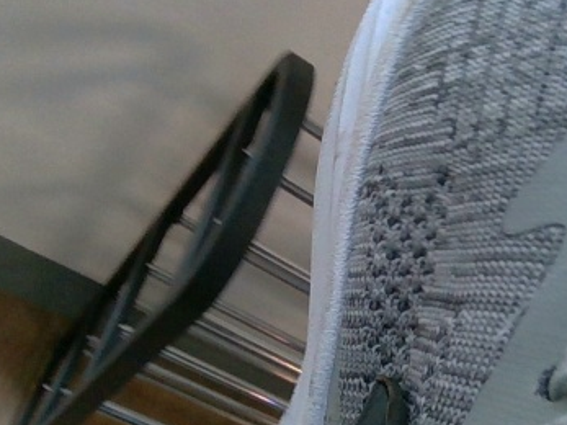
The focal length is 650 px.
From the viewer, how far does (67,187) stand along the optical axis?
60.4cm

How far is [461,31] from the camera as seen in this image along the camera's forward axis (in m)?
0.096

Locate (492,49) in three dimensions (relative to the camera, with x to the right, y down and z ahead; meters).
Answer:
(0.030, -0.023, 0.092)

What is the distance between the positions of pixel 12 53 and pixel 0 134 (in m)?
0.094

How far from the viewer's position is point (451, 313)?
3.32 inches

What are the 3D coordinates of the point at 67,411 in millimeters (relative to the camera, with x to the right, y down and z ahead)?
(-138, 128, 425)

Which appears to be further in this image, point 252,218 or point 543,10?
point 252,218

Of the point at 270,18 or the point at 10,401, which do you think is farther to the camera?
the point at 10,401

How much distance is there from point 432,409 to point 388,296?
22 millimetres

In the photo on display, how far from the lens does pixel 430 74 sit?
98 mm

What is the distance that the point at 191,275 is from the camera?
0.289 meters

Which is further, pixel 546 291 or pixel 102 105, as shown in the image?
pixel 102 105

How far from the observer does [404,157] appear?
10.0 cm

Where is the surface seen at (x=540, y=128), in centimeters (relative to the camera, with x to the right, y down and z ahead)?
(3.4, -1.1, 8.4)

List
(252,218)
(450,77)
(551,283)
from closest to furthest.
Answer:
(551,283) → (450,77) → (252,218)

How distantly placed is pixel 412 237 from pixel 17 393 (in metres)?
0.708

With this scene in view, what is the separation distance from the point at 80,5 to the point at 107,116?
9.3 centimetres

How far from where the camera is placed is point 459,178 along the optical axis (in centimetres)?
9.1

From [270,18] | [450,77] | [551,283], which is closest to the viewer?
[551,283]

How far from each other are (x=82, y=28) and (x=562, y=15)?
43.4 centimetres

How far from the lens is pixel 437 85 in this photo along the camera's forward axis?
97 mm

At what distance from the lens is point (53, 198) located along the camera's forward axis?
2.038 ft

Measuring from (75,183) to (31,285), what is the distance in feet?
0.648
